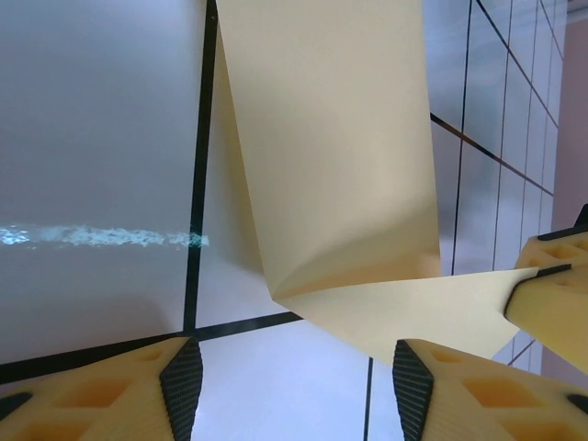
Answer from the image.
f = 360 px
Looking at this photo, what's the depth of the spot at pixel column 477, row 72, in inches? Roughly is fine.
~10 inches
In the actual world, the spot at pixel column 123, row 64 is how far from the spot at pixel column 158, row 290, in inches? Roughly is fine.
~2 inches
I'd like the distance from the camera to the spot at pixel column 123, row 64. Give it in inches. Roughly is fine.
~3 inches
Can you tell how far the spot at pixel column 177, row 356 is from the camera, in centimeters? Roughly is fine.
~8 centimeters
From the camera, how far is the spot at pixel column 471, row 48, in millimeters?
~252 millimeters
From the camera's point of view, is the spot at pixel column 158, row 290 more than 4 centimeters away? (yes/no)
Yes
